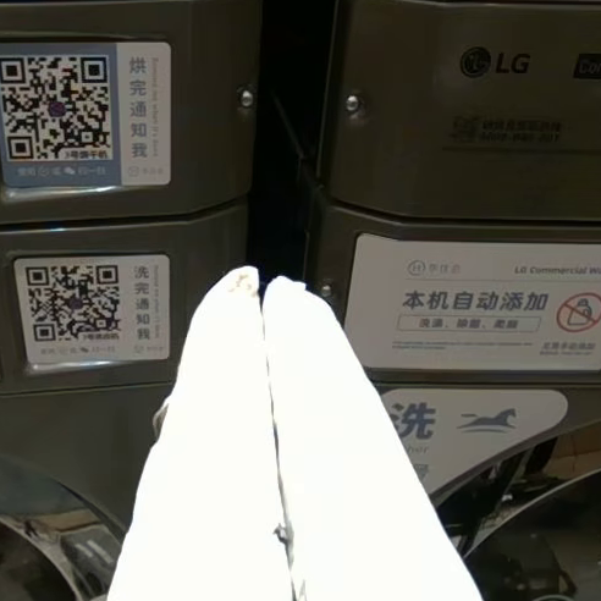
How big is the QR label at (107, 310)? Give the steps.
Real size ≈ 10.0 cm
Opposite edges: (22, 313), (169, 309)
Size in pixels = √((169 - 22)² + (313 - 309)²) = 147 px
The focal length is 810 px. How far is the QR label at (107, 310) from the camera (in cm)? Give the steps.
Depth = focal length · real size / size in pixels = 810 · 10.0 / 147 = 55.1 cm
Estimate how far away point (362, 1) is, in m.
0.455
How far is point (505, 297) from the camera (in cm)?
55.4
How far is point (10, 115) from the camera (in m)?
0.460
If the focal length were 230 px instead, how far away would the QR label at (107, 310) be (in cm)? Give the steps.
Depth = focal length · real size / size in pixels = 230 · 10.0 / 147 = 15.6 cm
